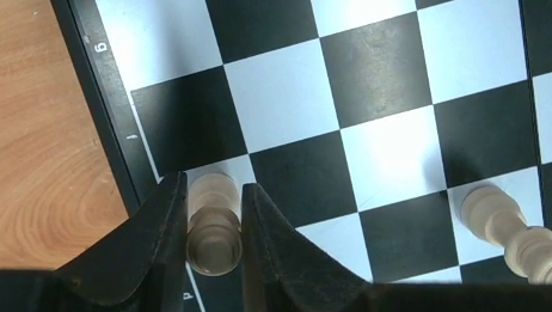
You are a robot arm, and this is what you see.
<question>Length of the straight line joining point 412,122 and point 406,150 in millimeters? Roughly is fine. Tell me briefly.</question>
<answer>Point 412,122 and point 406,150 are 10 millimeters apart.</answer>
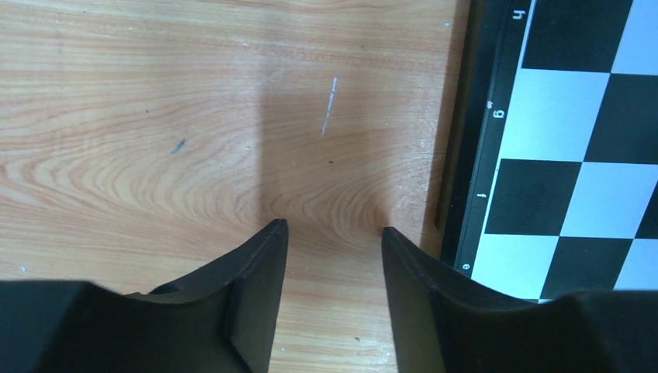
<question>Length of the straight line joining point 247,314 and point 210,153 in millimeters? Roughly is fine. Tell me briefly.</question>
<answer>Point 247,314 and point 210,153 are 86 millimeters apart.</answer>
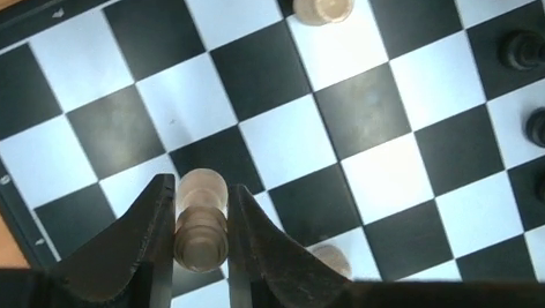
<question>Length of the straight line joining point 98,81 and point 173,17 in millimeters? Roughly is fine. Tell me briefly.</question>
<answer>Point 98,81 and point 173,17 are 39 millimeters apart.</answer>
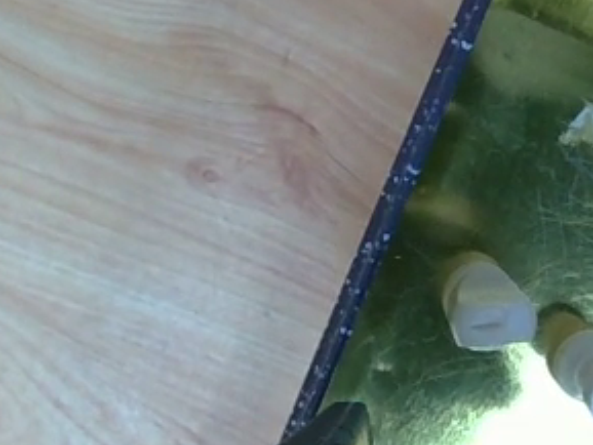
<question>Length of the straight line joining point 93,306 and point 42,103 in millimeters? Roughly is fine. Tell me briefly.</question>
<answer>Point 93,306 and point 42,103 are 45 millimeters apart.</answer>
